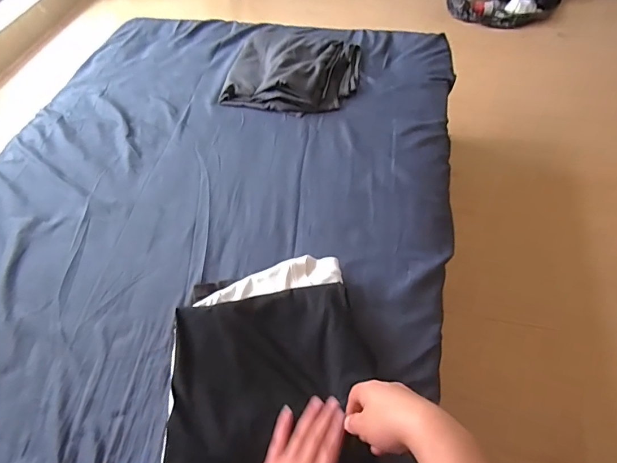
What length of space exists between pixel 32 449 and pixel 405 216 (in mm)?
677

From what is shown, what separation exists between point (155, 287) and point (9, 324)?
0.803 feet

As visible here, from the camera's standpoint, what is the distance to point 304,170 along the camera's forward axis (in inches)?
32.16

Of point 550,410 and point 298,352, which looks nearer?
point 298,352

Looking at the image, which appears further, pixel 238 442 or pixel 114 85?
pixel 114 85

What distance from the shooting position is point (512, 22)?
64.05 inches

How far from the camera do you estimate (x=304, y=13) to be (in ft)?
6.54

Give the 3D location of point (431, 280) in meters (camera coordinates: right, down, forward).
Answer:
(0.198, 0.079, 0.678)

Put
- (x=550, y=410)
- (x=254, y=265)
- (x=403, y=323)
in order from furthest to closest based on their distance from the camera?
1. (x=550, y=410)
2. (x=254, y=265)
3. (x=403, y=323)

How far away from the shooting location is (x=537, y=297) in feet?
3.19

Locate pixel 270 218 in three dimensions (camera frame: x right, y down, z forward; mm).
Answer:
(-72, -24, 755)

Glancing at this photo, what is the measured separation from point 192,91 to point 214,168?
28.0cm

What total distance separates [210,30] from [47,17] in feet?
3.94

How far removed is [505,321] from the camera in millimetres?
978

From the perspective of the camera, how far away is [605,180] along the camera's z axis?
1.25 meters

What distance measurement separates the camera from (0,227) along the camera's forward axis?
2.478 feet

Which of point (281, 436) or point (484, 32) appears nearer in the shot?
point (281, 436)

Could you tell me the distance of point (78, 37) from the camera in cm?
174.8

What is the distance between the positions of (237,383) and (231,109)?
644 millimetres

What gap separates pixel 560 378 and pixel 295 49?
3.142 feet

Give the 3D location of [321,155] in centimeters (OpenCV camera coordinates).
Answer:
(2.5, -15.6, 83.6)

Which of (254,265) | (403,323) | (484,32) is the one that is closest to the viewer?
(403,323)

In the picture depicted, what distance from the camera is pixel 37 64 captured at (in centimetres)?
166.9
